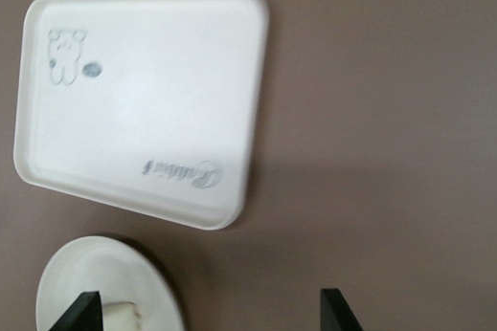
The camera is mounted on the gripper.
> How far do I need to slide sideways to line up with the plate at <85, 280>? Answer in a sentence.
Lining my fingers up with the plate at <85, 280> takes a sideways move of 15.6 centimeters to the left.
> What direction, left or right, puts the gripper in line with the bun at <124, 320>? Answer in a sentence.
To line up with the bun at <124, 320>, the gripper must shift left.
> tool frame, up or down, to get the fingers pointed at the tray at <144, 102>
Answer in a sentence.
For pointing at the tray at <144, 102>, the required vertical shift in gripper coordinates is up.
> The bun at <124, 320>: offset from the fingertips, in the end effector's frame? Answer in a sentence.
The fingertips will meet the bun at <124, 320> after a gripper-frame move of 10.1 centimeters to the left, 12.8 centimeters down and 20.1 centimeters forward.
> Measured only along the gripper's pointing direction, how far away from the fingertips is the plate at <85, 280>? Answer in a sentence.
Counting only the direction the gripper points, the plate at <85, 280> is ahead of the jaw tips by 24.3 centimeters.
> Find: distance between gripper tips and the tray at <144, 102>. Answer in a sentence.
From the end effector fingertips to the tray at <144, 102> it is 25.9 centimeters.
